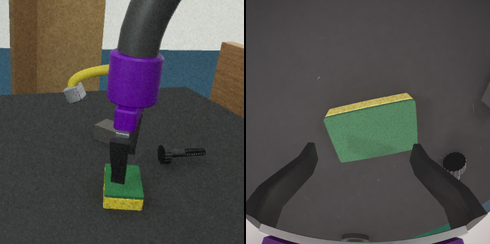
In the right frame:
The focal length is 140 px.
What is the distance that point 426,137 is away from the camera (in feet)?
0.610

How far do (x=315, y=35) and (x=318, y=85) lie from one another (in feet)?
0.184

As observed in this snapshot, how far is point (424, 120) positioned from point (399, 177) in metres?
0.108

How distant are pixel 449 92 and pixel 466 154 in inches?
5.03

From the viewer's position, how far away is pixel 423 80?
150 mm

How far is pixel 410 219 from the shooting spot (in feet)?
1.015

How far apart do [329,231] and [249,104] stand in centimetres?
41.0

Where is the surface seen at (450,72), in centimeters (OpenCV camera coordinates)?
(9.9, -5.9, 14.5)

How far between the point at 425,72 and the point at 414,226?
42.4cm

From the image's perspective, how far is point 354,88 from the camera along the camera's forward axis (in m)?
0.154

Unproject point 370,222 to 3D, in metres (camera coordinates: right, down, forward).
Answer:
(0.007, 0.258, 0.305)

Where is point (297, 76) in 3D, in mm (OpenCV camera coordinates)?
(-79, -52, 144)

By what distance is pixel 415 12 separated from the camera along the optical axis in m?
0.115

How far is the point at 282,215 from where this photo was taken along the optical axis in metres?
0.307

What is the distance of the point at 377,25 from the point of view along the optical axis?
0.123 meters

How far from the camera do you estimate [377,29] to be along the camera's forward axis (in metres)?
0.125

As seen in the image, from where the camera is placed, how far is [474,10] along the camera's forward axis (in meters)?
0.105
